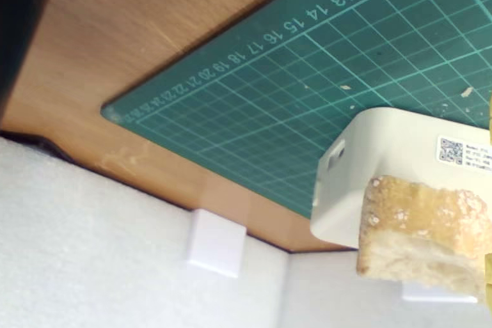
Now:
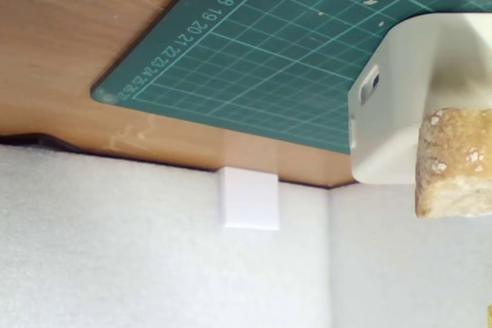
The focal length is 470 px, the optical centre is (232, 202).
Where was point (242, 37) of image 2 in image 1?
[241, 91]
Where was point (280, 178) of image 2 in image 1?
[248, 231]
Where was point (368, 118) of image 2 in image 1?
[330, 182]
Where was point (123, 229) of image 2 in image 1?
[94, 242]
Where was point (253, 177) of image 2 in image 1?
[223, 224]
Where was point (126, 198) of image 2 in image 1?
[104, 214]
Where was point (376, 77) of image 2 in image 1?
[342, 149]
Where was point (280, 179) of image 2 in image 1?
[248, 232]
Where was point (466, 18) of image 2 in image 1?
[417, 117]
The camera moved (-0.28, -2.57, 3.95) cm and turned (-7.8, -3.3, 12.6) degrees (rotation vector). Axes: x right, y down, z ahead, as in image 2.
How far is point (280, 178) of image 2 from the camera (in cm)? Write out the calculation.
Match in image 1: (248, 231)
Lens distortion: small
Corrected for the turn = (248, 231) rotated by (7.8, 3.3, -12.6) degrees = (274, 160)
Disparity in y = 160 - 178 = -18 px
Pixels from centre = 160 - 202 = -42 px
Depth = (focal length · move down - pixels from centre · move ahead) / disparity = (470 · (-2.57) - (-42) · 3.95) / (-18) = (-1207.9 - (-165.9)) / (-18) = -1042 / (-18) = 57.9 cm
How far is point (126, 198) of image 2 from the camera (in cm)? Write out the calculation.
Match in image 1: (104, 214)
Lens distortion: small
Corrected for the turn = (104, 214) rotated by (7.8, 3.3, -12.6) degrees = (131, 175)
Disparity in y = 175 - 198 = -23 px
Pixels from centre = 175 - 202 = -27 px
Depth = (focal length · move down - pixels from centre · move ahead) / disparity = (470 · (-2.57) - (-27) · 3.95) / (-23) = (-1207.9 - (-106.65)) / (-23) = -1101.25 / (-23) = 47.9 cm
